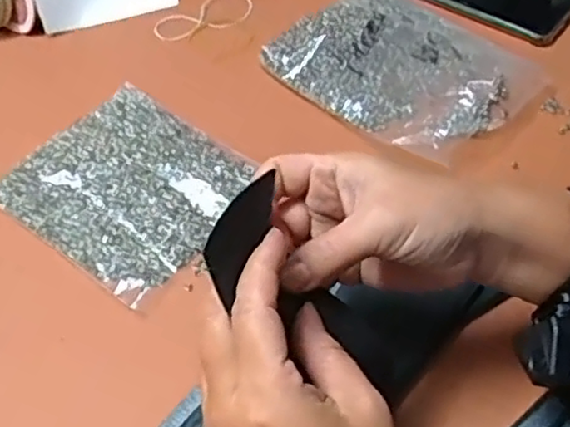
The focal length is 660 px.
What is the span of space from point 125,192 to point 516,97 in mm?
317

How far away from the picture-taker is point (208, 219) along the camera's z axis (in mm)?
473

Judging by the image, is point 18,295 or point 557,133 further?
point 18,295

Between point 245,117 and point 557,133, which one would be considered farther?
point 245,117

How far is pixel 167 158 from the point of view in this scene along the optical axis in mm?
513

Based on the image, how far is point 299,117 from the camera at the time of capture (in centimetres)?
55.5

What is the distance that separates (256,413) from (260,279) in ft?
0.169

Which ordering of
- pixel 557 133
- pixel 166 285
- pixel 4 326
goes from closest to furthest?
pixel 166 285 → pixel 557 133 → pixel 4 326

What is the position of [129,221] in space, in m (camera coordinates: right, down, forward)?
(-0.111, 0.006, 0.480)

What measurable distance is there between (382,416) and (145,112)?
1.225ft

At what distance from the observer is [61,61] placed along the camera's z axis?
64.8 centimetres

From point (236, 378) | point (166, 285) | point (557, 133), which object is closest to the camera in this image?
point (236, 378)

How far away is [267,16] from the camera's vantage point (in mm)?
633

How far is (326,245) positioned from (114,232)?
0.741 feet

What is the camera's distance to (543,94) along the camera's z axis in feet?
1.736

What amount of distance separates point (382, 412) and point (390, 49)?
1.268ft

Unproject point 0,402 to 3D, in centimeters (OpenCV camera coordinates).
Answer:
(-31.0, 20.7, 72.2)

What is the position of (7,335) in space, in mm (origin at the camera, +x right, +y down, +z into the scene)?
(-314, 139, 757)

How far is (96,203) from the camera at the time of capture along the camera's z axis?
49.0 centimetres

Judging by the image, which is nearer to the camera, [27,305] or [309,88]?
[309,88]

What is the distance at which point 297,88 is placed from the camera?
56.3 cm

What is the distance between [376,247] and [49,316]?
0.585m

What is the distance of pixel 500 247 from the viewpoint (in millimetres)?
319
